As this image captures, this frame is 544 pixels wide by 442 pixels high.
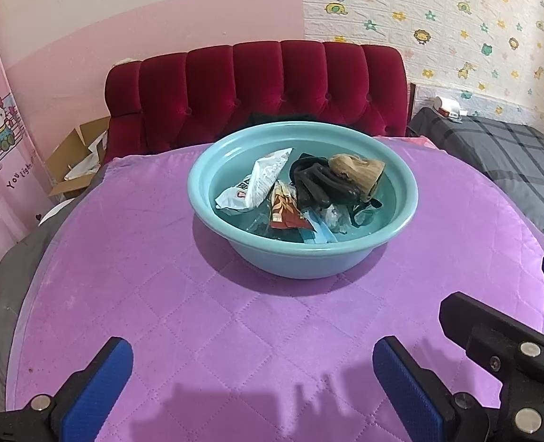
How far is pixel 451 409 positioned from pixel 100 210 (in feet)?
1.656

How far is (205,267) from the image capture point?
34.6 centimetres

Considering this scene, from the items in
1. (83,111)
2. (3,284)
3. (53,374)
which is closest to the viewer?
(53,374)

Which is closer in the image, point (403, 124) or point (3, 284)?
point (3, 284)

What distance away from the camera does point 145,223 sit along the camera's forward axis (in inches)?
15.92

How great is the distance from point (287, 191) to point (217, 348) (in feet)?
0.659

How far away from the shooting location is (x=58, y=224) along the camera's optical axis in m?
0.401

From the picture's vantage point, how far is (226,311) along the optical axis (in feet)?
0.992

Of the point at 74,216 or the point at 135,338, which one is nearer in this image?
the point at 135,338

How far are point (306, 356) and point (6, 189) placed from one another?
1.401 m

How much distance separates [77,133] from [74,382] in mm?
1480

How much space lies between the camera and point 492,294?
11.48 inches

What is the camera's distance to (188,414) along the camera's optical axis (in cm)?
21.9

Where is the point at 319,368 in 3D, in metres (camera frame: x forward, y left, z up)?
(0.254, -0.048, -0.141)

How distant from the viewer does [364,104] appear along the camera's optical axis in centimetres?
107.6

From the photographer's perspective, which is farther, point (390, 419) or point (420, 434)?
point (390, 419)

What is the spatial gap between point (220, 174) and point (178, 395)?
0.276m

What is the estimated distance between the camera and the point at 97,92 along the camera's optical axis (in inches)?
42.16

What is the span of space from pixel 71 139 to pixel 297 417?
4.577ft

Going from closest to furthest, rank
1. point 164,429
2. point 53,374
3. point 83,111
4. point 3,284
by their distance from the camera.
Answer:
point 164,429, point 53,374, point 3,284, point 83,111

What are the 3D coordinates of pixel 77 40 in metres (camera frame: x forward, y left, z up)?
(0.885, 0.819, 0.839)

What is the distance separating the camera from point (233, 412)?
22.3 cm

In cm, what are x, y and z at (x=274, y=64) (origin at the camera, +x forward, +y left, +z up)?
(100.2, -2.0, 60.2)
